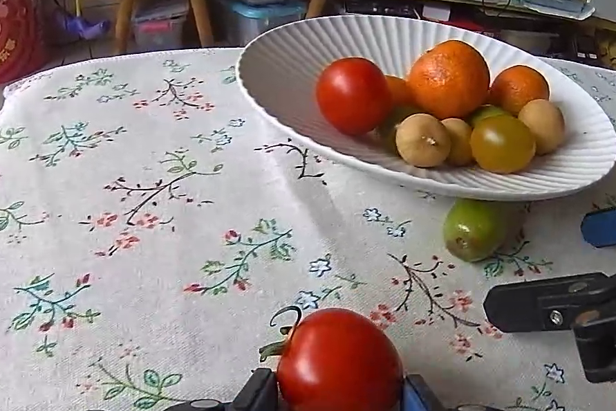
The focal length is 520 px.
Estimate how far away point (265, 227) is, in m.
0.220
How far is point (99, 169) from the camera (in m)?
0.241
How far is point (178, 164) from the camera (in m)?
0.249
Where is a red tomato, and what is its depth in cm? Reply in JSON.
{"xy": [351, 90], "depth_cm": 22.7}
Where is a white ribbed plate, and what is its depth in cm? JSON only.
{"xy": [282, 64], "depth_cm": 27.2}
